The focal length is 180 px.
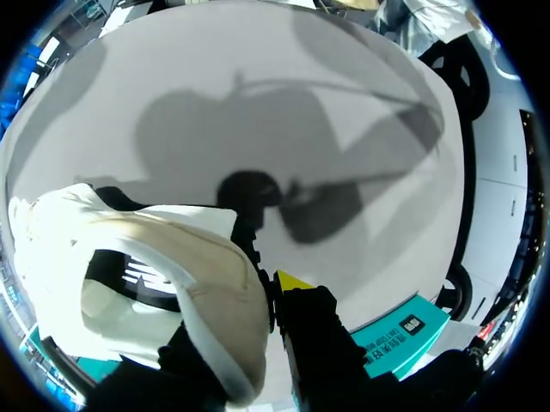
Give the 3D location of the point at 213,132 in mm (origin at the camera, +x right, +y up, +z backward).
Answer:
(-58, 76, -173)

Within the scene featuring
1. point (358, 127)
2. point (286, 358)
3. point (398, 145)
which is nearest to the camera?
point (358, 127)

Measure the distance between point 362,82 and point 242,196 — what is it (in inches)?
9.42

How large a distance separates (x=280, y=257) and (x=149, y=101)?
0.243 metres

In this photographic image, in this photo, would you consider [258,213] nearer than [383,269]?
Yes

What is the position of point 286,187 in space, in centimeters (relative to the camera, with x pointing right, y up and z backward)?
(1.9, 2.0, -20.0)

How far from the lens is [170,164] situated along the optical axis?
16.8cm

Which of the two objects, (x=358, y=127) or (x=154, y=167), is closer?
(x=154, y=167)

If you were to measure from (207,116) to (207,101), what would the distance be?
18mm

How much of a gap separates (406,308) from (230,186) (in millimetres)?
480

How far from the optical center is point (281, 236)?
20.8cm

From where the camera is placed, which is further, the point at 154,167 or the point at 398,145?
the point at 398,145

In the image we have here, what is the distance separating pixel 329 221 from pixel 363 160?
95 millimetres

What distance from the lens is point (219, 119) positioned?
6.77 inches

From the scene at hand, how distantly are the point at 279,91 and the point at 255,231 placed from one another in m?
0.163

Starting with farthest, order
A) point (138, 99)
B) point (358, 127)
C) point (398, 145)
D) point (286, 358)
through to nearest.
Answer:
point (286, 358)
point (398, 145)
point (358, 127)
point (138, 99)

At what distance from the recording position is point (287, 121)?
0.615 feet

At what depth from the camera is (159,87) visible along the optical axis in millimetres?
148

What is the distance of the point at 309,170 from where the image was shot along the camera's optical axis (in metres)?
0.203

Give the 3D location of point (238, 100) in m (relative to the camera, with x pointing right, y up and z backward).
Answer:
(-0.034, 0.114, -0.172)

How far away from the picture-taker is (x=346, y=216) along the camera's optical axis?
224mm

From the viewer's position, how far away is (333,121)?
7.83 inches

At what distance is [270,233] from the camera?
20.5 cm
